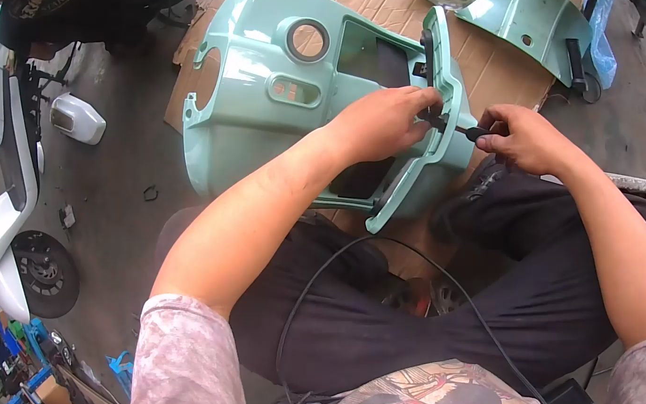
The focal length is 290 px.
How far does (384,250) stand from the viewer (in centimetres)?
68.2

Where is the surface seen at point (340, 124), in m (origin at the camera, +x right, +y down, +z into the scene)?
(0.017, -0.085, 0.310)

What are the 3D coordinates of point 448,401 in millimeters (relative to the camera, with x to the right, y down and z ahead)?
(126, 202, 226)

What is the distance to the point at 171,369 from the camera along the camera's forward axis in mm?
165

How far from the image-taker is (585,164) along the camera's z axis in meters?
0.207

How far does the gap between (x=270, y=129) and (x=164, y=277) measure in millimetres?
252

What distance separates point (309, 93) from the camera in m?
0.424

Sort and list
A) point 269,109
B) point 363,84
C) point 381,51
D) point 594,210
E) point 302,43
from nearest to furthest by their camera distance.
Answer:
point 594,210 → point 269,109 → point 363,84 → point 381,51 → point 302,43

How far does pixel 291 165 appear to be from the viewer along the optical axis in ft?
0.932

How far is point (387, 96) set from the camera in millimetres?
305

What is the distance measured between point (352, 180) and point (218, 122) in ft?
1.061

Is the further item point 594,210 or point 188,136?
point 188,136

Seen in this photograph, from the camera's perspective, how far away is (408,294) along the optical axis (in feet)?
2.132

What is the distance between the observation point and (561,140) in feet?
0.758

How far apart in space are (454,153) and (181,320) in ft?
1.775

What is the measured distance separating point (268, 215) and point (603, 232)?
32.9cm

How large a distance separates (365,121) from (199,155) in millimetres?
234

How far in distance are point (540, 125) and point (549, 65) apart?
40.1cm

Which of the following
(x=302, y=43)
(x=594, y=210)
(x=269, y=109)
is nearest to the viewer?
(x=594, y=210)

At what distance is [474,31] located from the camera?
53.6 cm

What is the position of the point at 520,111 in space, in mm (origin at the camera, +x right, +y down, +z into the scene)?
(220, -113, 268)

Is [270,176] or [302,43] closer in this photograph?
[270,176]
